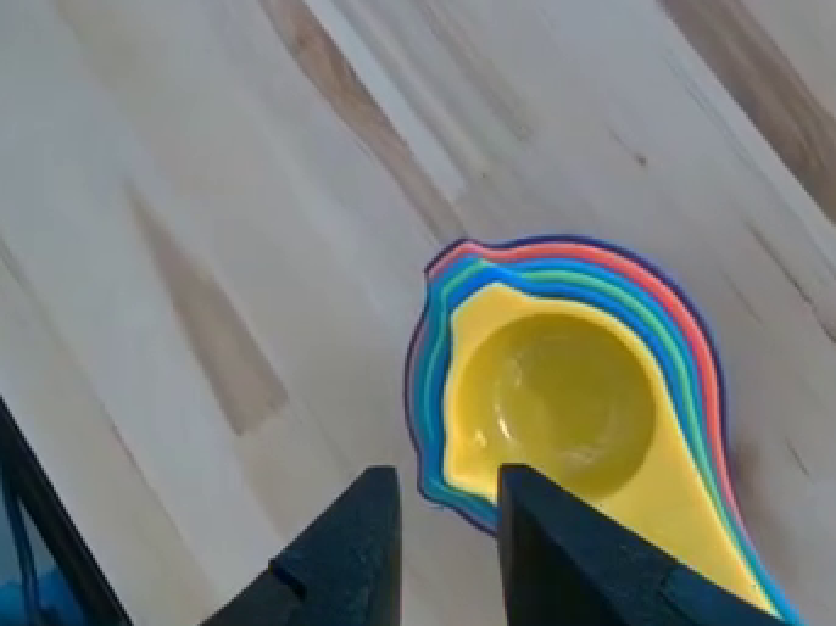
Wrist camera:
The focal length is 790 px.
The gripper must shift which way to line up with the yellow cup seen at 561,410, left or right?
To grasp the yellow cup seen at 561,410, the jaws have to slide right.

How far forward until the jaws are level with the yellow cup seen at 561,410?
The axial distance from the jaws to the yellow cup seen at 561,410 is 88 millimetres.

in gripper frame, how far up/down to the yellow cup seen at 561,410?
In gripper coordinates, the vertical correction needed to align with the yellow cup seen at 561,410 is 26 millimetres down.

